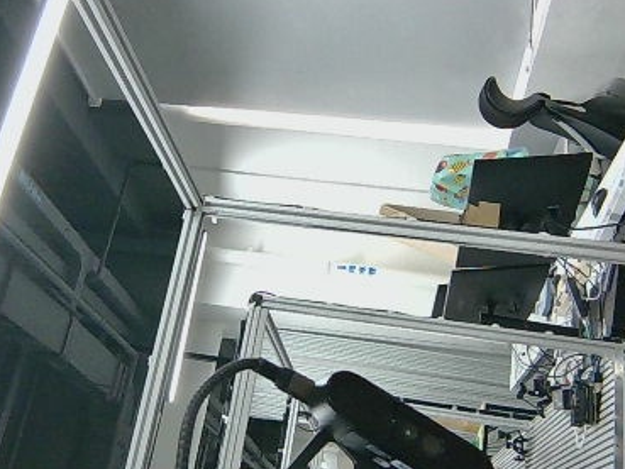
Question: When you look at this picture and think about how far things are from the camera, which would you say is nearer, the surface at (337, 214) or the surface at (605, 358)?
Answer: surface at (337, 214)

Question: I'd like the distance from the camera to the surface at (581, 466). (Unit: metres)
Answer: 2.20

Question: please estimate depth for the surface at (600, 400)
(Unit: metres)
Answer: 2.08

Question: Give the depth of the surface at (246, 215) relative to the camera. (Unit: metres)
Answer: 1.52

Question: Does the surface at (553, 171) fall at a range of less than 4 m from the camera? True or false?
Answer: true

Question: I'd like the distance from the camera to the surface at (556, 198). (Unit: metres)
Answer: 2.29

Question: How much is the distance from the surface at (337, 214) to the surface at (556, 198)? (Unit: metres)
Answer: 1.02

